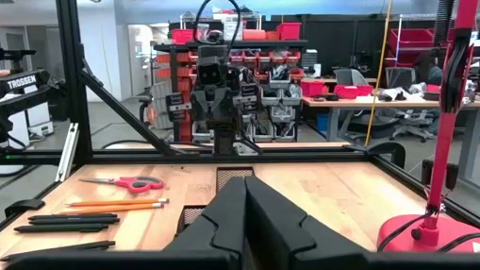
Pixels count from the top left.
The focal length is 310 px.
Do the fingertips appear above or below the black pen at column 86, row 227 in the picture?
above
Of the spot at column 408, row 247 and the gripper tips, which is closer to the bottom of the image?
the spot at column 408, row 247
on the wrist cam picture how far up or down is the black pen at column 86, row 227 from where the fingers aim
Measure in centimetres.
down by 24.2
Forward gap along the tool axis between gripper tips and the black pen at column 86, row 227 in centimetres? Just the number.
29.4
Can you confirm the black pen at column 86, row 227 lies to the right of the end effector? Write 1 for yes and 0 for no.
0
